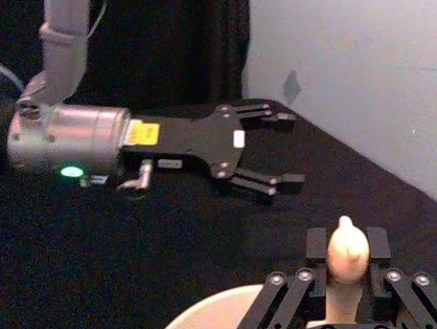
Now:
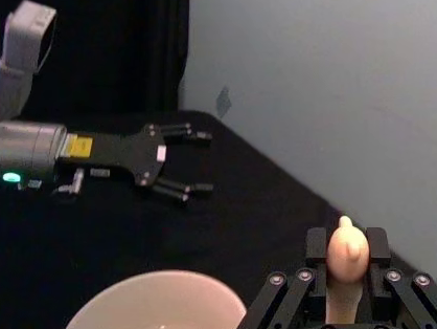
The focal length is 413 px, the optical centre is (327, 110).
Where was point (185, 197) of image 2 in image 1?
[271, 191]
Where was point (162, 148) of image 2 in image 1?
[239, 133]
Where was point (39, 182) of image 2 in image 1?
[104, 178]
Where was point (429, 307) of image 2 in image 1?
on the gripper
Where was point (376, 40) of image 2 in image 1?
out of view
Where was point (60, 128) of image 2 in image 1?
[121, 112]
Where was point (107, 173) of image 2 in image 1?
[178, 164]
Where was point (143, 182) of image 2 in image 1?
[221, 174]
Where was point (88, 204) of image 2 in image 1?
[159, 202]
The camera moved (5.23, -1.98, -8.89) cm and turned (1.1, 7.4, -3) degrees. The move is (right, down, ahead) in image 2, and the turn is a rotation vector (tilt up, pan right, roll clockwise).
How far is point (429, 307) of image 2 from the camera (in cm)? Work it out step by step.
In image 1: it moves with the camera, so can't triangulate
Depth by eye ≈ 12.6 cm
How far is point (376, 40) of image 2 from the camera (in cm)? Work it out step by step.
In image 1: out of view, so can't triangulate
Depth by eye ≈ 56.9 cm
